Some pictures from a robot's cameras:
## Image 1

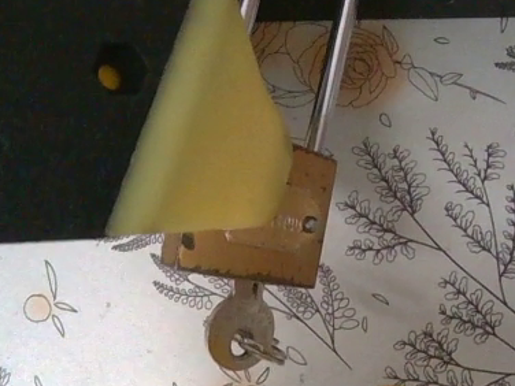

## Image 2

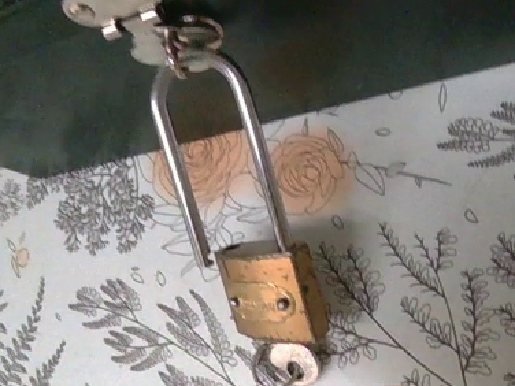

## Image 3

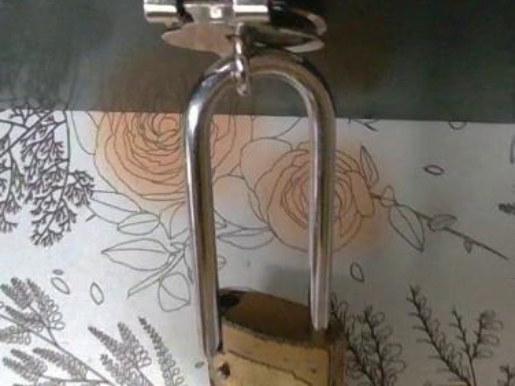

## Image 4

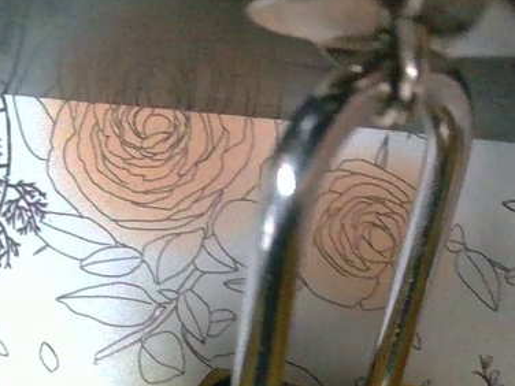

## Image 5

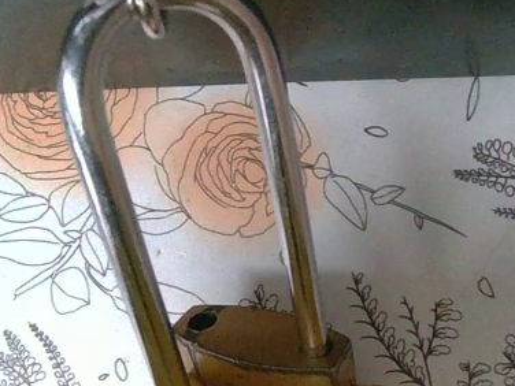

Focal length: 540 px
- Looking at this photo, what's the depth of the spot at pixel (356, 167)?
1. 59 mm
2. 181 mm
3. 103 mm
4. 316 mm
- 3
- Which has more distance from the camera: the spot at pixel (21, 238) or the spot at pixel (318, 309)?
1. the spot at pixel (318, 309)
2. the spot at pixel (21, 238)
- 2
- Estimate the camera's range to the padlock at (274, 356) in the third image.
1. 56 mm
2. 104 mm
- 2
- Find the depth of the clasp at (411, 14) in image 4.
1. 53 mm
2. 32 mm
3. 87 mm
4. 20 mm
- 1
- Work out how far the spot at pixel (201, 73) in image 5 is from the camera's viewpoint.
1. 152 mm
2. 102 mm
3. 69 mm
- 2
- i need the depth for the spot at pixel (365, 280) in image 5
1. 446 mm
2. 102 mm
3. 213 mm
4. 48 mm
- 2
